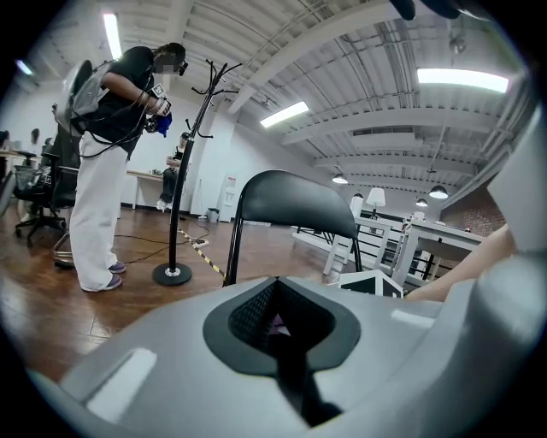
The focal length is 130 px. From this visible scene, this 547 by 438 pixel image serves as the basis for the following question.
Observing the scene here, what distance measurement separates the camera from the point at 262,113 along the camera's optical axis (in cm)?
282.7

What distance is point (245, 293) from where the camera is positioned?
0.260ft

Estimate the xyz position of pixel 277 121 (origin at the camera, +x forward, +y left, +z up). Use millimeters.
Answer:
(2279, -76, 1900)

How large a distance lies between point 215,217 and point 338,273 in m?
2.601

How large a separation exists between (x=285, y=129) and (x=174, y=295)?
4223mm

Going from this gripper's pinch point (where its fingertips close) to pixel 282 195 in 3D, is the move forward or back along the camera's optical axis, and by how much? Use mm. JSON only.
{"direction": "forward", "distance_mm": 263}

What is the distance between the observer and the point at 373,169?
3.901 meters

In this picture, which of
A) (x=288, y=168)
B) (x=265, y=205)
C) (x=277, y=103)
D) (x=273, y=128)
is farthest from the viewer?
(x=288, y=168)

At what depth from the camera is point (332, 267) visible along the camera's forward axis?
5.464ft

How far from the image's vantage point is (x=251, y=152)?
328.5cm

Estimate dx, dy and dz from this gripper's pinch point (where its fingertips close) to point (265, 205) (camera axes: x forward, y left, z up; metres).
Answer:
(0.230, 0.030, 0.080)

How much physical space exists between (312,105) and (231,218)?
3346 millimetres

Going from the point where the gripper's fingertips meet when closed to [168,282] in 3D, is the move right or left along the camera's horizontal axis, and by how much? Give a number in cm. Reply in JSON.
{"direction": "left", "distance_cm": 70.7}

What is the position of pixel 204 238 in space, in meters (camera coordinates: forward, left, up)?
(1.702, 0.983, -0.324)

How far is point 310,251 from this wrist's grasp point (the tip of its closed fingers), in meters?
2.355

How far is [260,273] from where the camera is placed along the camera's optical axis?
3.868 feet

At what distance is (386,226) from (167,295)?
1823mm

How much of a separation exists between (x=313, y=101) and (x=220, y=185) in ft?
9.049

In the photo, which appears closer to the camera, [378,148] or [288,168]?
[378,148]

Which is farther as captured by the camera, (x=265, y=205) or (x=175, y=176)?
(x=175, y=176)

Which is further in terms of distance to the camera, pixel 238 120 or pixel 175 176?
pixel 238 120

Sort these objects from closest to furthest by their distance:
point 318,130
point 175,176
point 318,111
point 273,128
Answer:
point 175,176
point 318,111
point 318,130
point 273,128

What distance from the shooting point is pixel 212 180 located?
2.736 meters

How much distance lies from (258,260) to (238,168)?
2.554 meters

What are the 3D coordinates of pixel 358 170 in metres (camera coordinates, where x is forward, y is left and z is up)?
(4.322, -3.282, 1.741)

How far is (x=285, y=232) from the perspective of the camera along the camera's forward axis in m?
3.632

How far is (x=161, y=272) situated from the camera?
721 millimetres
